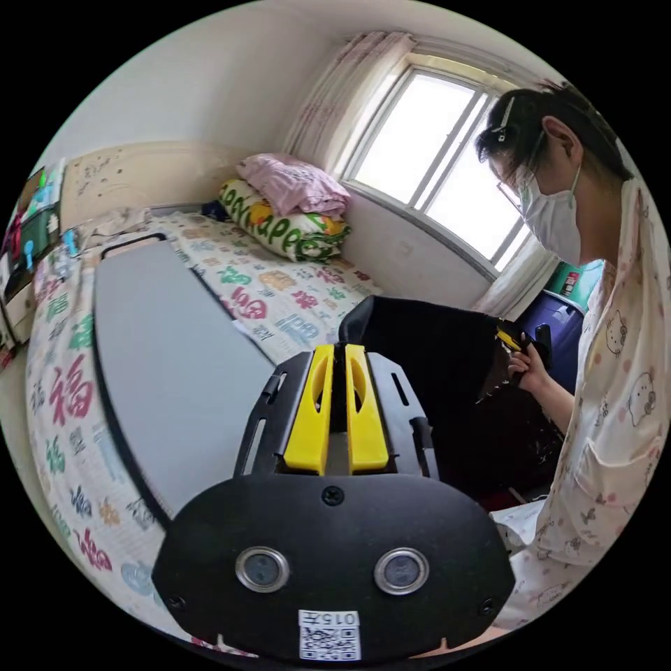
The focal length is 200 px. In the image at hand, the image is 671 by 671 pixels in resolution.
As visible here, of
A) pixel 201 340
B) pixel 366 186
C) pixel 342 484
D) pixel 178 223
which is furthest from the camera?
pixel 366 186

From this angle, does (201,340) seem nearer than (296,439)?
No

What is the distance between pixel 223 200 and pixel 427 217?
5.097 ft

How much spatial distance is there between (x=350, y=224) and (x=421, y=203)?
0.59 meters

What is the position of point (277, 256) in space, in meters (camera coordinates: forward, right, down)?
(1.129, -0.383, -0.535)

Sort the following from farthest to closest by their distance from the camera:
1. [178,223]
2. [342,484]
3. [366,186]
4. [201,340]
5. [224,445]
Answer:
1. [366,186]
2. [178,223]
3. [201,340]
4. [224,445]
5. [342,484]

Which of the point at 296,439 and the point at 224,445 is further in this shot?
the point at 224,445

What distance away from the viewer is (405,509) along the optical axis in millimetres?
41

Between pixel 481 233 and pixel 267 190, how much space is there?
1491mm

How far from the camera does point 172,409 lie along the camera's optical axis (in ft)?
1.18

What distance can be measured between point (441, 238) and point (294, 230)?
0.93m

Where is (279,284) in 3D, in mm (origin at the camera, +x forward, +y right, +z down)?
(926, -294, -289)

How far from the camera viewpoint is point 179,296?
58.8 centimetres

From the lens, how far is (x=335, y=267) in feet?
4.54

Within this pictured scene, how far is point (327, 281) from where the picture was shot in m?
1.17

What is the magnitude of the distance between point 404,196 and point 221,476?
6.193ft

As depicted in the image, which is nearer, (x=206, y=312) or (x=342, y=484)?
(x=342, y=484)

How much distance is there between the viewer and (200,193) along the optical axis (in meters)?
1.12

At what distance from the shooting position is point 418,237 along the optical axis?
1.16m

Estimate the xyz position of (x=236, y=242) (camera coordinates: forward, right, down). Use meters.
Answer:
(1.053, -0.644, -0.634)

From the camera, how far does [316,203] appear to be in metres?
1.04

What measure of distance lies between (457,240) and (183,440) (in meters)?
1.66

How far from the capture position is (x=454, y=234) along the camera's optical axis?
3.855 ft
